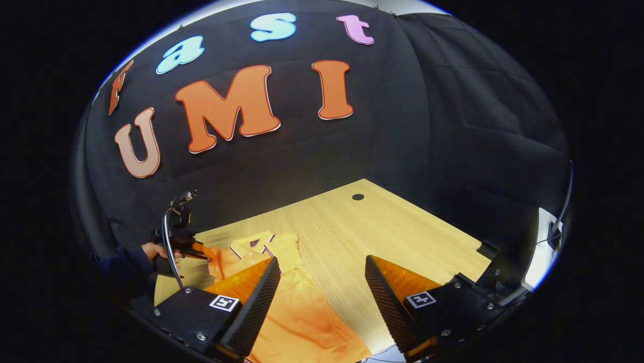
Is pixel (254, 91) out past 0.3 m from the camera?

Yes

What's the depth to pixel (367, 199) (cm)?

About 68.3 cm.

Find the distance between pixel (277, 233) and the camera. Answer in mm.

Close to 561 mm.

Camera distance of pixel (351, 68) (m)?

0.550 m from the camera.

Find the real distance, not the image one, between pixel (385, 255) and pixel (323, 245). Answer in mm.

approx 186 mm

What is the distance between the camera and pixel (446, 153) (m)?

It's roughly 0.613 m from the lens.

